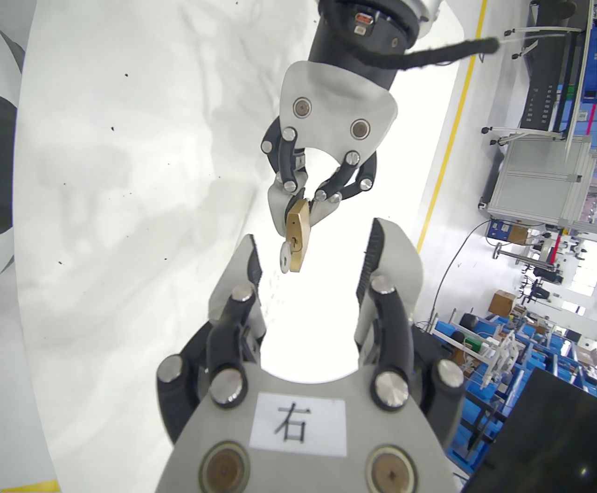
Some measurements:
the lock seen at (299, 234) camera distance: 14.7 cm
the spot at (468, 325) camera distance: 368.3 cm
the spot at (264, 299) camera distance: 32.4 cm
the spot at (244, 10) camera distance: 21.7 cm
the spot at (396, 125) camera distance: 38.4 cm
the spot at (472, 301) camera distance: 386.4 cm
